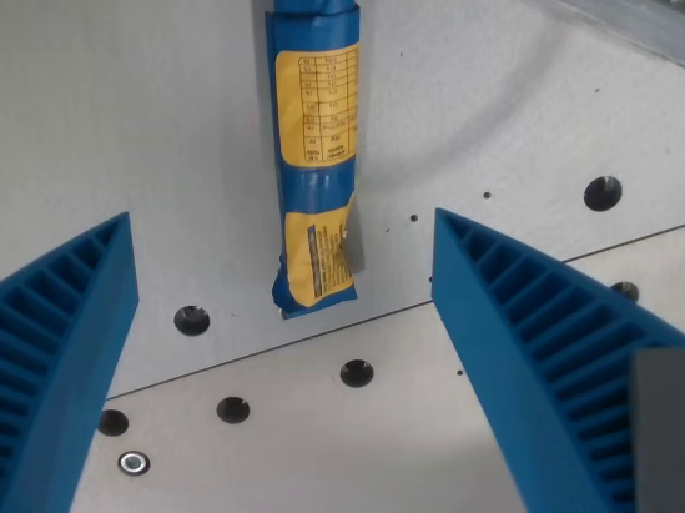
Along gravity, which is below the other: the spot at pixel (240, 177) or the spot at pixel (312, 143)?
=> It's the spot at pixel (240, 177).
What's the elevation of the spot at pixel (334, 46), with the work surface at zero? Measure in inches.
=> Its height is 1.3 in.
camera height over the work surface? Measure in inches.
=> The camera is at 12.9 in.
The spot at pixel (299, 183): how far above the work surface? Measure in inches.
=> It's 1.2 in up.
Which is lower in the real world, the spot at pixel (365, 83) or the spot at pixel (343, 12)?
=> It's the spot at pixel (365, 83).
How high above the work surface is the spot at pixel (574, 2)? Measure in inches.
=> Its height is 0.6 in.
